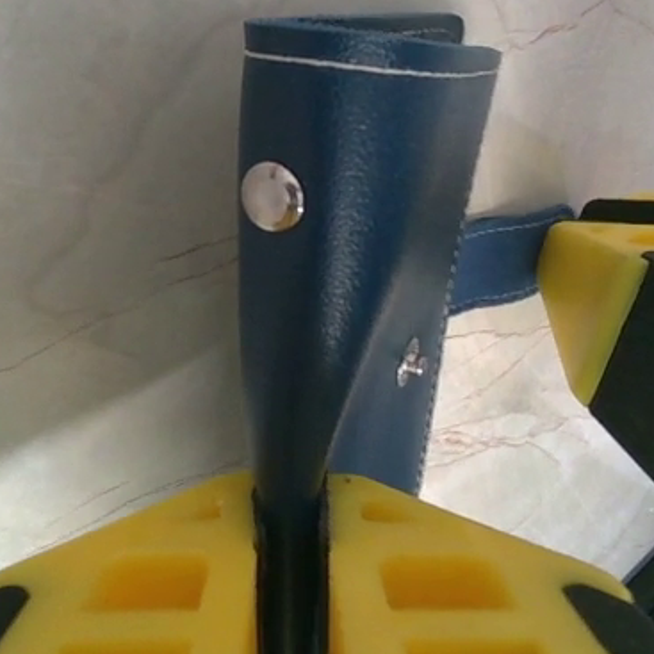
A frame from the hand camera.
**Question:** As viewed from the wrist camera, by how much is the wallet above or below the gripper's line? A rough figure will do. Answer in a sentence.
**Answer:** In the gripper frame, the vertical correction needed to align with the wallet is 4 centimeters up.

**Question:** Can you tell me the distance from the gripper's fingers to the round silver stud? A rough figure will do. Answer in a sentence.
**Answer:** The round silver stud is located 5 centimeters from the end effector's fingertips.

